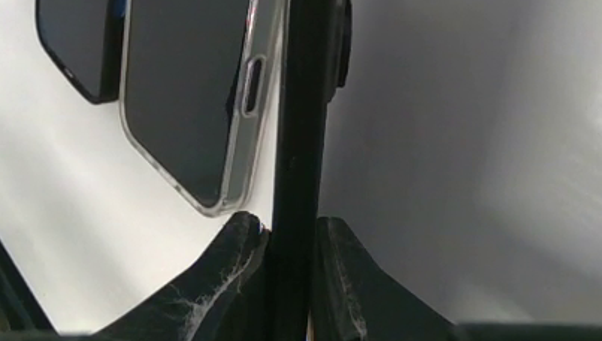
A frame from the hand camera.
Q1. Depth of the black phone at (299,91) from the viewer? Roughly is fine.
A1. Roughly 10 centimetres.

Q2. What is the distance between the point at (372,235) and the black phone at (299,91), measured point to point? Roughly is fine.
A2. Around 9 centimetres.

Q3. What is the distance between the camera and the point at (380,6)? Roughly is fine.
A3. Maybe 16 centimetres.

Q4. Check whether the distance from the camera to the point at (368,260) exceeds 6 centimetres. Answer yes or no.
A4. yes

